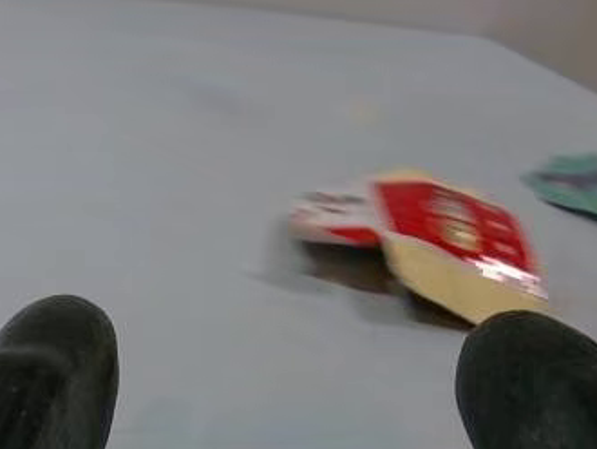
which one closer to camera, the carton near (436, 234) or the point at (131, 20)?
The carton near (436, 234)

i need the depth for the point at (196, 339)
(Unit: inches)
10.0 inches

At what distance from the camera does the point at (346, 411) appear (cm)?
23.9 centimeters

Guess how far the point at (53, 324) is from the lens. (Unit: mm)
89 millimeters

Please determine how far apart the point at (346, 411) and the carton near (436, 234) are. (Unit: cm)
11.6 centimeters

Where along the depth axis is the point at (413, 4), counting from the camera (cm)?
95.8 centimeters

